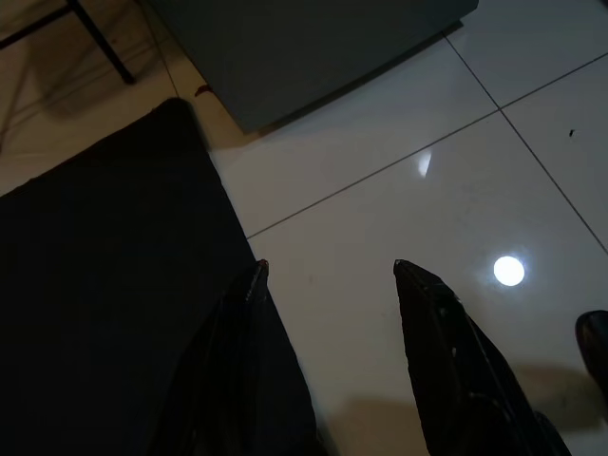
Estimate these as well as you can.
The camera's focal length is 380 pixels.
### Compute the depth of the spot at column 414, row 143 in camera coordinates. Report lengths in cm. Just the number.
61.1

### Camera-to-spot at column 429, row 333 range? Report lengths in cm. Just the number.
8.2

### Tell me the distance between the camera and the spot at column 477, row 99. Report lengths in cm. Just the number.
61.2

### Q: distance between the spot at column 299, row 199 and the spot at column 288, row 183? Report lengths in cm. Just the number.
3.3

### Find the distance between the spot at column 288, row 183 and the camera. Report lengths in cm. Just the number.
63.0

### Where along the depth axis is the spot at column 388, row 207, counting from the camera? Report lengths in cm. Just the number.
59.2

